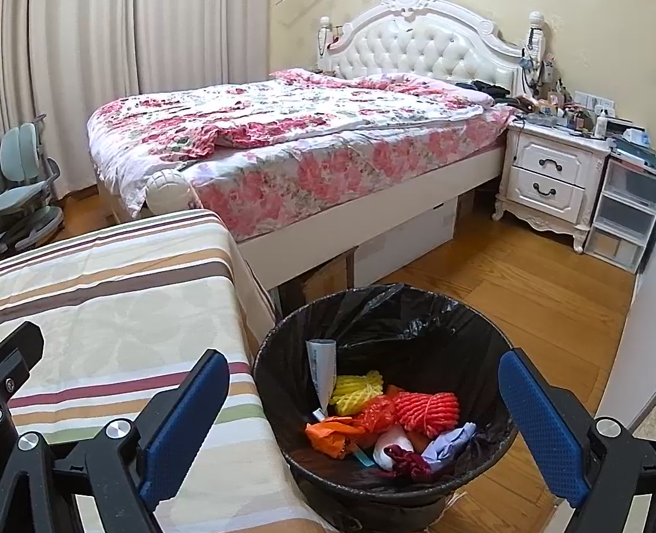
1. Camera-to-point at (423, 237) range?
4.8 feet.
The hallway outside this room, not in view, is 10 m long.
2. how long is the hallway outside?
10 m
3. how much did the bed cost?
can't tell from the photo
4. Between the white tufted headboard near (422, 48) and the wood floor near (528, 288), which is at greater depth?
The white tufted headboard.
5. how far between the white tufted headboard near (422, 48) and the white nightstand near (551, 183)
4.2 feet.
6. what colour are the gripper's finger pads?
blue
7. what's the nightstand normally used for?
It holds and stores small things within reach of the bed.
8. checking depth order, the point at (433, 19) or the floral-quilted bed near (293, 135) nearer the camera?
The floral-quilted bed near (293, 135).
